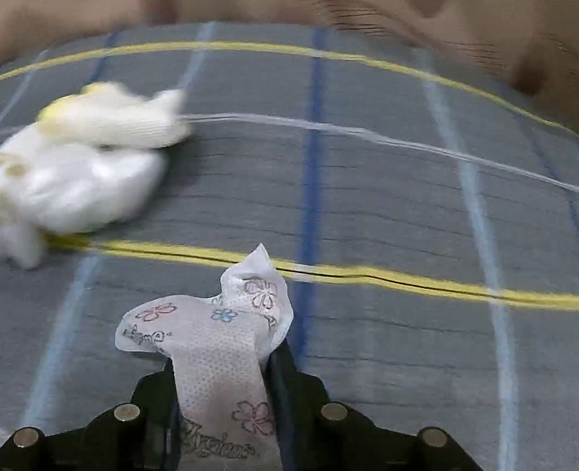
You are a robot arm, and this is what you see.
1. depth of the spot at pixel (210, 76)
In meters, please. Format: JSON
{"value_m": 0.252}
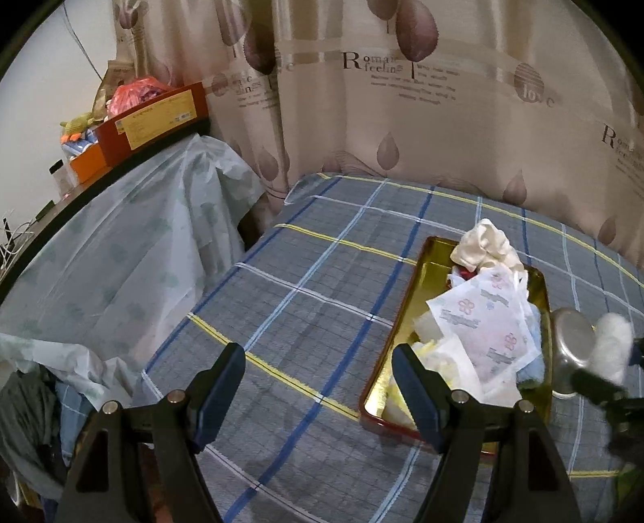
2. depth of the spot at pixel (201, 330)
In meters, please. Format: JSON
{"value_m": 0.284}
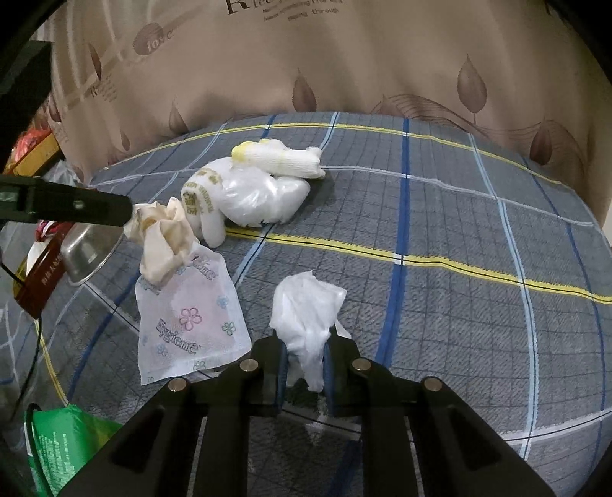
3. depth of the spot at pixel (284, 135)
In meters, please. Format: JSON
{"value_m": 0.309}
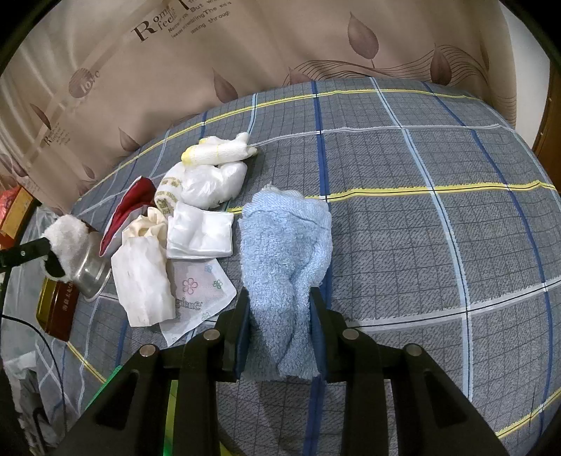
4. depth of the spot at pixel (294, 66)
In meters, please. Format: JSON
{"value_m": 0.289}
